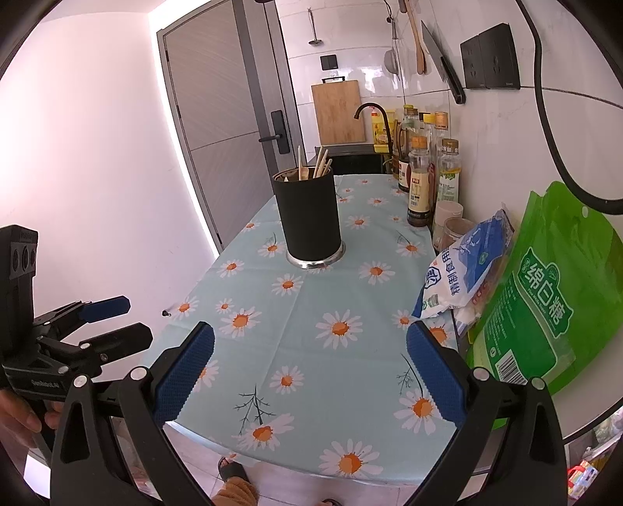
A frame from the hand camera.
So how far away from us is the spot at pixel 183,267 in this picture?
Roughly 168.8 cm.

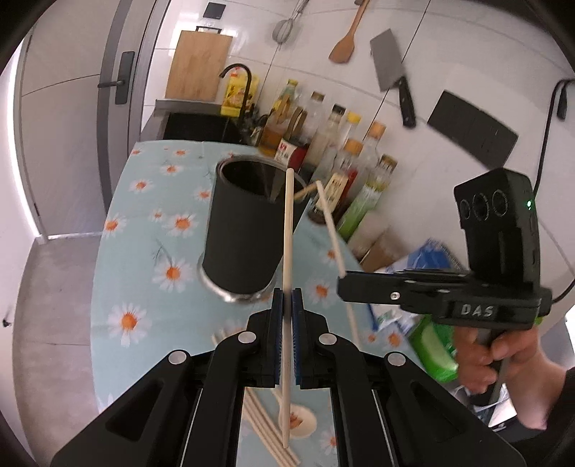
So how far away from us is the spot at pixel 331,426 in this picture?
Roughly 19.8 cm.

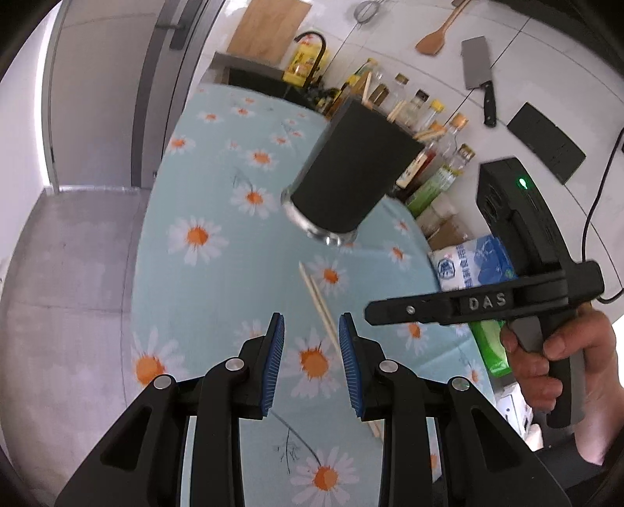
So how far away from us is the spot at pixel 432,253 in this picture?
Roughly 41.7 cm.

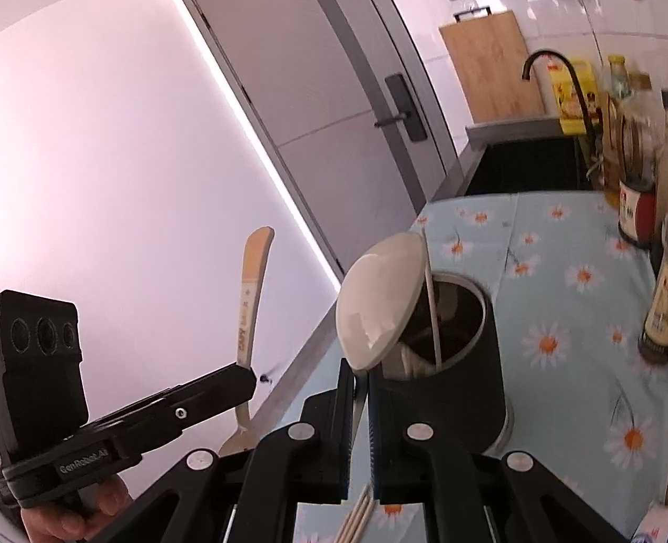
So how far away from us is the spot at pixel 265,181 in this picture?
Roughly 165.9 cm.

